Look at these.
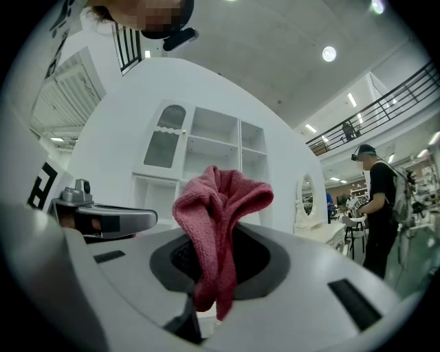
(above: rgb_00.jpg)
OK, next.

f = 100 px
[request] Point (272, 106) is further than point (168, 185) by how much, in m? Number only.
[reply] 3.16
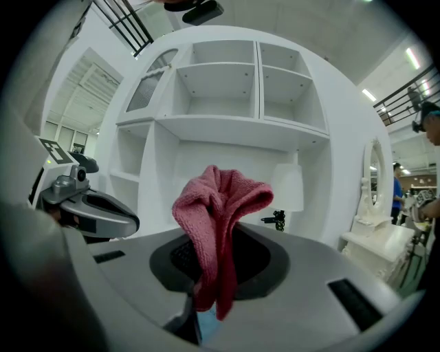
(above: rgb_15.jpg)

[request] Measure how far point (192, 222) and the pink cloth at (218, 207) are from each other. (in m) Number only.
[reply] 0.03
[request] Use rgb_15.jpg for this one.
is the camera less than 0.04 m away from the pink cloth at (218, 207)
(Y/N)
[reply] N
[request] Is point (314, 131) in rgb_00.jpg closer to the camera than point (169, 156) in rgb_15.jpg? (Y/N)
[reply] N
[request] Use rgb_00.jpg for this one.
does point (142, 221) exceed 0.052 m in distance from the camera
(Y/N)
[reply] Y
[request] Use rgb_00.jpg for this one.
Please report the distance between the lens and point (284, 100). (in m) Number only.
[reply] 3.45
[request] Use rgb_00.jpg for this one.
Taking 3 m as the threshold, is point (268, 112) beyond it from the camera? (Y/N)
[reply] N
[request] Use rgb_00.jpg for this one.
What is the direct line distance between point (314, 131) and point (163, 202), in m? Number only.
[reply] 5.42
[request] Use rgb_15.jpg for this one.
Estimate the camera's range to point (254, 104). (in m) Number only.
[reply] 0.32
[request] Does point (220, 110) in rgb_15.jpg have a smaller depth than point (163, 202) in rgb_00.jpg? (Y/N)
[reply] Y
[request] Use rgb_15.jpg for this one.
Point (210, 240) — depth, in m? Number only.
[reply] 0.08
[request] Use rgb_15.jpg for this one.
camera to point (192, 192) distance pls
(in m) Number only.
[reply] 0.08
